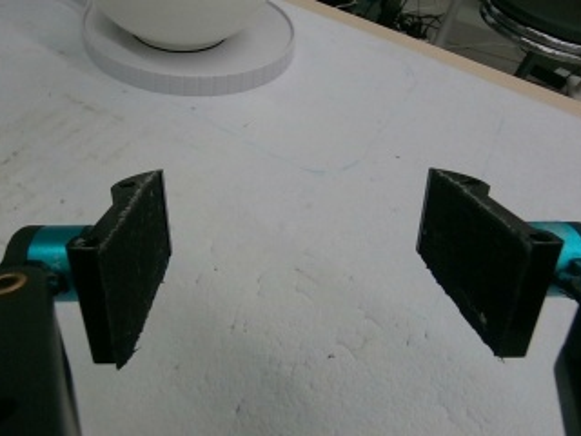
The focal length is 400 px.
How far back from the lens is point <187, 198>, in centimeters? I'd say 20.8 cm.
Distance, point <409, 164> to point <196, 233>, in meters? About 0.141 m.
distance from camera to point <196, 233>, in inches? It's 7.7 in away.
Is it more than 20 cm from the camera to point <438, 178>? nope
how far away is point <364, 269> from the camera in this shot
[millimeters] I'd say 196 mm.
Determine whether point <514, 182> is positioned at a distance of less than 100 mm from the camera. nope
